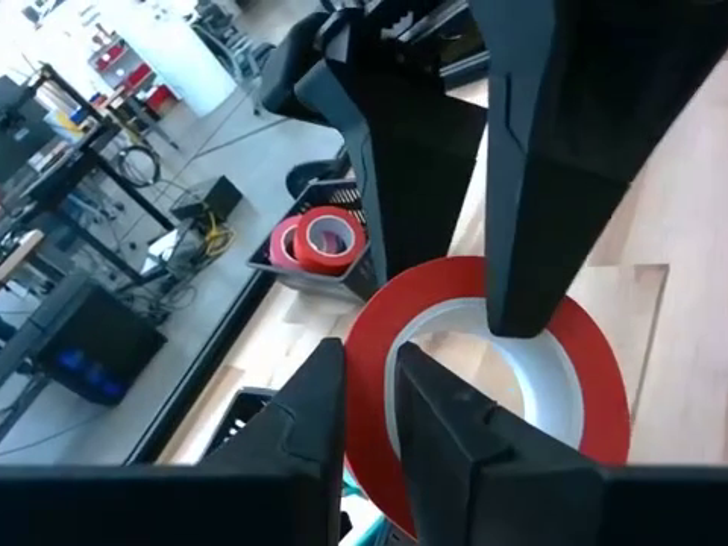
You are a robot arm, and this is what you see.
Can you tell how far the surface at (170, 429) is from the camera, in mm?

439

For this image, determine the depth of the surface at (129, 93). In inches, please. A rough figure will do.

177

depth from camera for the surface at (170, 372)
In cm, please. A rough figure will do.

248

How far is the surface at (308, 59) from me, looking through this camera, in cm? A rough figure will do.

16

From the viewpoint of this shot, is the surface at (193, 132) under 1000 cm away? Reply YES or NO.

YES.

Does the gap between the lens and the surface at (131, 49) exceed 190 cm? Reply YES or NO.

YES.

